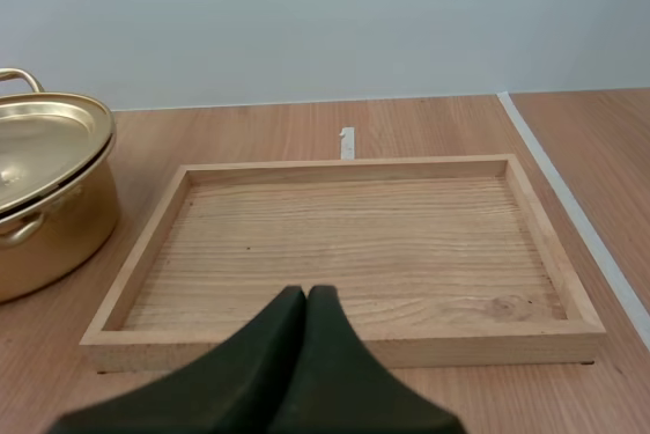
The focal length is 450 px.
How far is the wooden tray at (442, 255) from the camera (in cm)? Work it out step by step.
Physical size ≈ 26.1 cm
Opposite edges: (120, 271), (567, 257)
Size in the image = √((567 − 120)² + (271 − 257)²) = 447 px
Depth = focal length × physical size ÷ size in the image = 450 × 26.1 ÷ 447 = 26.3 cm
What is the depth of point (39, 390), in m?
0.232
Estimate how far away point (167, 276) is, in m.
0.281
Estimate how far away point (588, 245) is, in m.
0.296
